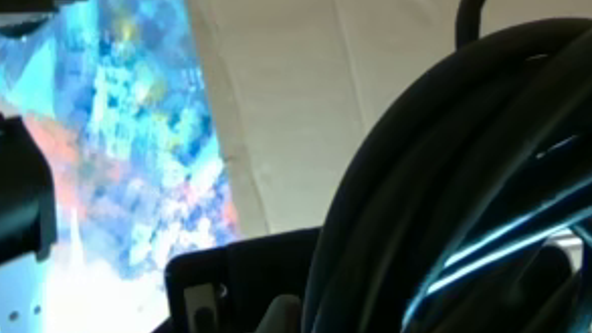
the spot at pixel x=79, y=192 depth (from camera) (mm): 1086
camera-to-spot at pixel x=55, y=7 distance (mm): 501
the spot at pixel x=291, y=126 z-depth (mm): 952
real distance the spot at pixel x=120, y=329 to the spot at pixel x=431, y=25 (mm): 708
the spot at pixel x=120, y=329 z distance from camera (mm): 1136
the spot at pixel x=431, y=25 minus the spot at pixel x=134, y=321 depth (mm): -262
